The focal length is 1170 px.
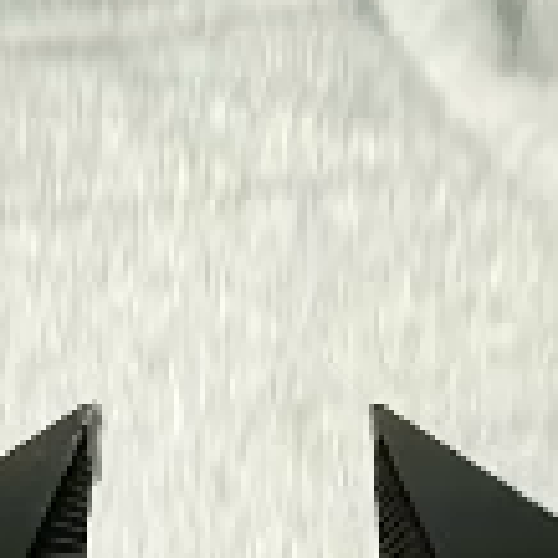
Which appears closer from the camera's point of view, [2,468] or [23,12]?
[2,468]

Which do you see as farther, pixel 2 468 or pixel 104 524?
pixel 104 524

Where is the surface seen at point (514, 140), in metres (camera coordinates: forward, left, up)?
(0.305, -0.059, 0.035)

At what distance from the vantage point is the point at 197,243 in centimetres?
32.6

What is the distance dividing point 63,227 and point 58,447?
0.190 meters

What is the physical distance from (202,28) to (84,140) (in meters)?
0.046

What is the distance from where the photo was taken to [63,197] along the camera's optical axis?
0.329 m

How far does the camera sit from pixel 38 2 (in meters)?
0.313

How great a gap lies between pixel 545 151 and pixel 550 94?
0.014 meters

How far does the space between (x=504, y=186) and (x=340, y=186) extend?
42 mm

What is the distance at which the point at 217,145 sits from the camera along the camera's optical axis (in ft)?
1.043

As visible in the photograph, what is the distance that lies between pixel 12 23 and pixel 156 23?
0.040 m

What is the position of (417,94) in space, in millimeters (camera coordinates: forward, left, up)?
(306, -35, 48)

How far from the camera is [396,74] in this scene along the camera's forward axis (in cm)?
30.6

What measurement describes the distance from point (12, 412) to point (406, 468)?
22.8 centimetres

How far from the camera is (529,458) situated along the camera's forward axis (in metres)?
0.330

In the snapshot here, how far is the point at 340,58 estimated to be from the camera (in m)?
0.307

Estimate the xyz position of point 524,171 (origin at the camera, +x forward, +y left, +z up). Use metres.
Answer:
(0.307, -0.062, 0.028)

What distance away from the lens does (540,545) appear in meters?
0.122

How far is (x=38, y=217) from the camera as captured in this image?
1.087 ft
